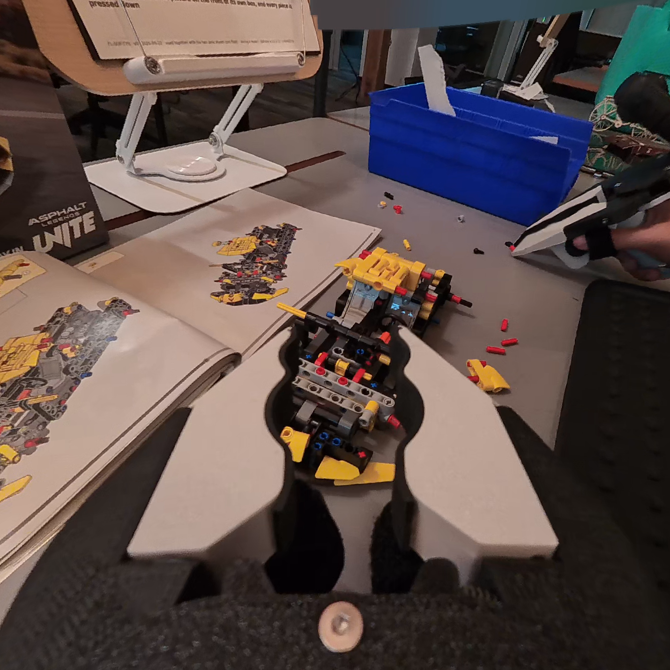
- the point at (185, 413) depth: 0.091 m
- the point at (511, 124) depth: 0.645 m
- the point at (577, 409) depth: 0.256 m
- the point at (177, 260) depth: 0.367 m
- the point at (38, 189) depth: 0.318 m
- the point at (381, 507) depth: 0.205 m
